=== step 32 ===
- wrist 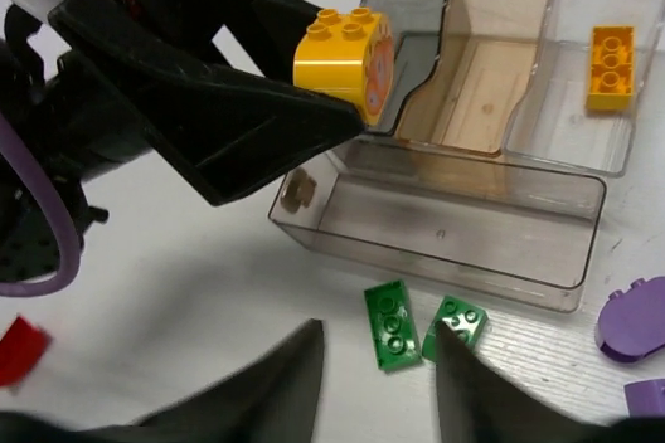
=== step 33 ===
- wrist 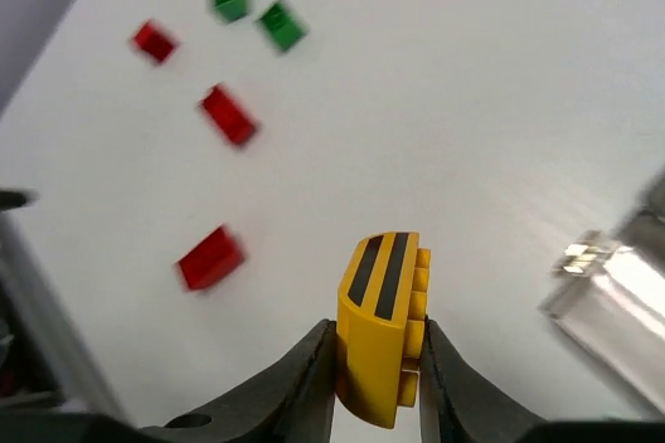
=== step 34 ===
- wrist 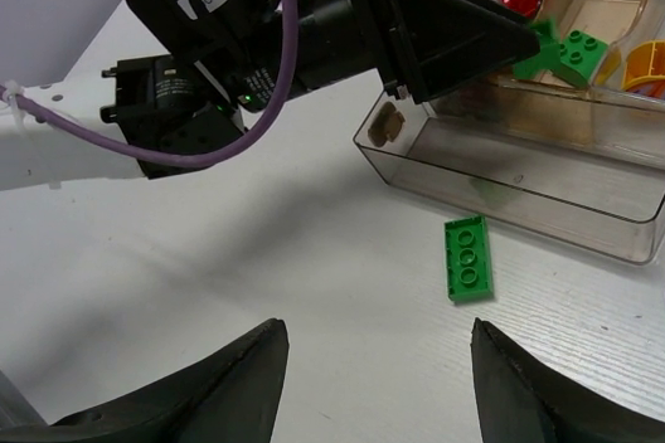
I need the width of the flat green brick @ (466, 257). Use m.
Approx. 0.034 metres

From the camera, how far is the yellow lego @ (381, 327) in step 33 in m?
Approx. 0.124 metres

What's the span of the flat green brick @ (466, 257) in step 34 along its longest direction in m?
Approx. 0.066 metres

